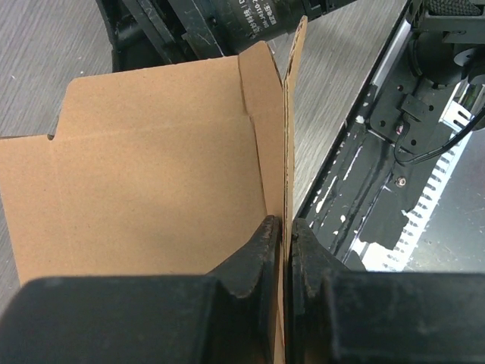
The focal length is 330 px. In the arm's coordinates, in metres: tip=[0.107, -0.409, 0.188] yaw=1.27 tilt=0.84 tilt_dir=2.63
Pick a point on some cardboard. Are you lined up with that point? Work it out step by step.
Cardboard: pixel (140, 195)
Where the gripper would land, going straight down: (246, 193)
Offset right in the image ~ -0.067 m
Offset up in the image ~ 0.012 m
Image right, in the arm's axes = (cos(yaw), sin(yaw)) = (cos(1.27), sin(1.27)) = (0.296, 0.955)
Image up, in the arm's axes = (-sin(yaw), cos(yaw)) = (-0.955, 0.296)
Move = offset right * image right + offset up * image up = -0.067 * (0.296, 0.955) + 0.012 * (-0.955, 0.296) = (-0.031, -0.060) m
Goal = tip + move = (0.107, -0.409) + (-0.031, -0.060) = (0.076, -0.469) m
Distance to move = sqrt((-0.031)**2 + (-0.060)**2) = 0.068 m
Lined up (within 0.02 m)? 0.068 >= 0.02, so no
